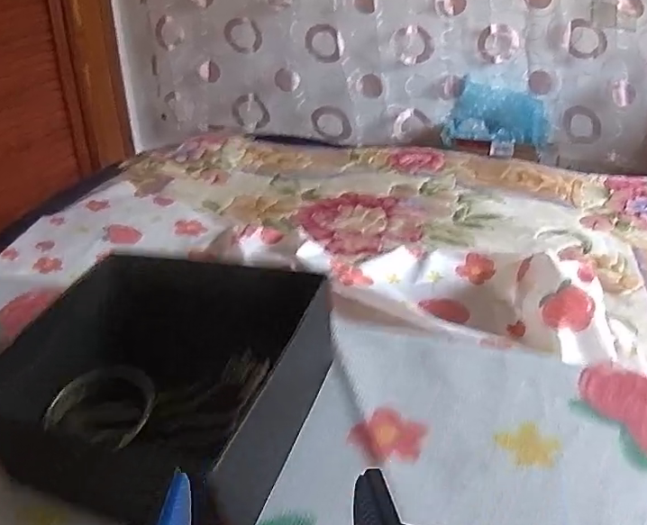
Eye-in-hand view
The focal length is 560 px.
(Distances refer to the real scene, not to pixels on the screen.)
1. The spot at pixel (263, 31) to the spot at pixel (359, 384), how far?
About 1.96 metres, straight-line.
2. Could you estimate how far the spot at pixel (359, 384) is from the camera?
Maybe 0.27 metres.
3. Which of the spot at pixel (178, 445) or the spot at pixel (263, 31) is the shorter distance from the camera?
It's the spot at pixel (178, 445).
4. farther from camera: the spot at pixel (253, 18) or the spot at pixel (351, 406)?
The spot at pixel (253, 18), it's more distant.
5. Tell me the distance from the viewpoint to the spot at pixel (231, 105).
2.16 metres, roughly.
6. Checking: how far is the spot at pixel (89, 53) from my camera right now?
I'd estimate 1.93 metres.
